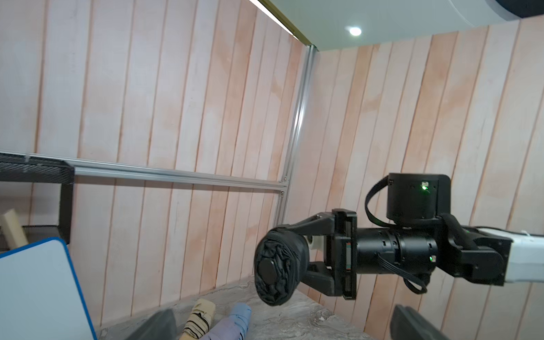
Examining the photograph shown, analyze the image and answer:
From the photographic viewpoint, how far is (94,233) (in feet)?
1.833

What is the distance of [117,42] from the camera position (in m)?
0.564

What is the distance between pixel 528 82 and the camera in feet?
1.866

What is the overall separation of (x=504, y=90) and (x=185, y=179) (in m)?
0.892

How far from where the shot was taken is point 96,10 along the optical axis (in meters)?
0.535

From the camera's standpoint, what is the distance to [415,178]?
10.57 inches

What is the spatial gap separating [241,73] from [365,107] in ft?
1.471

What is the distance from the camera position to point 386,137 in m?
0.774

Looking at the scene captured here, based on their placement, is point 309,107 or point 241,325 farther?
point 309,107

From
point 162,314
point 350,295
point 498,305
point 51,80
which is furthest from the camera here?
point 498,305

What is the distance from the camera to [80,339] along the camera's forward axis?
373mm

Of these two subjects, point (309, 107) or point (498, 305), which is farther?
point (309, 107)

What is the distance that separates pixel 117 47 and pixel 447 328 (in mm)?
1096

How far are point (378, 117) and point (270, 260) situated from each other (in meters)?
0.736

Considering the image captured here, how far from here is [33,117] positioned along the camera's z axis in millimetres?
478

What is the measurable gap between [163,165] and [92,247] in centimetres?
24.0

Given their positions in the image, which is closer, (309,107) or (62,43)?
(62,43)

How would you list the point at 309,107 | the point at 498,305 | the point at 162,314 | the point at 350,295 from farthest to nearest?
the point at 309,107
the point at 498,305
the point at 350,295
the point at 162,314

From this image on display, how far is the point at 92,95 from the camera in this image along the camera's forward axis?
541mm

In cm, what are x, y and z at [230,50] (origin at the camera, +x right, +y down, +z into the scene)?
(-13.0, -35.0, 76.1)

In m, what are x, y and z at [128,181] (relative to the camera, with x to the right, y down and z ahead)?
(-0.360, 0.028, 0.600)

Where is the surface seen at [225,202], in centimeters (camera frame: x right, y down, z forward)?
(-16.2, 10.9, 81.5)

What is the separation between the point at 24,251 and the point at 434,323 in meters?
0.934
